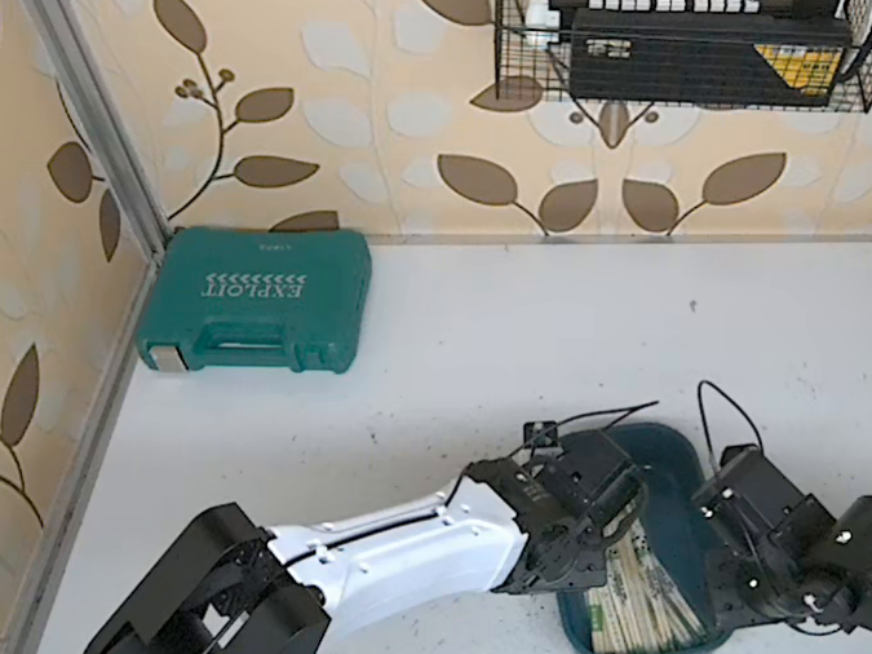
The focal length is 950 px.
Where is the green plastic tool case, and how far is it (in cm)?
(287, 296), 110.4 cm
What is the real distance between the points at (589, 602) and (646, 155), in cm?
54.0
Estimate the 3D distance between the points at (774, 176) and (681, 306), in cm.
20.5
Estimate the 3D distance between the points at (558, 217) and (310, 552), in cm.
79.4
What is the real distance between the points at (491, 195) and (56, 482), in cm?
60.4
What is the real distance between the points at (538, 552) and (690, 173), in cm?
66.9
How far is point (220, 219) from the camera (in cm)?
124.0
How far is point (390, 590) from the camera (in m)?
0.535
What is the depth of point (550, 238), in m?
1.265
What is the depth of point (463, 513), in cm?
60.1
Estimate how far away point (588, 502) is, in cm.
69.9
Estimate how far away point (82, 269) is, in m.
1.074
